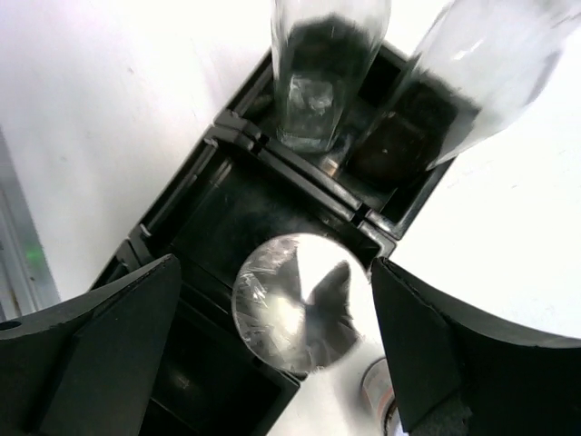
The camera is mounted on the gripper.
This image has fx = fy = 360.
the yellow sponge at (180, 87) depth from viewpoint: not in the image
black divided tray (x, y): (300, 182)
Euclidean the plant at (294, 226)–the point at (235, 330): not found
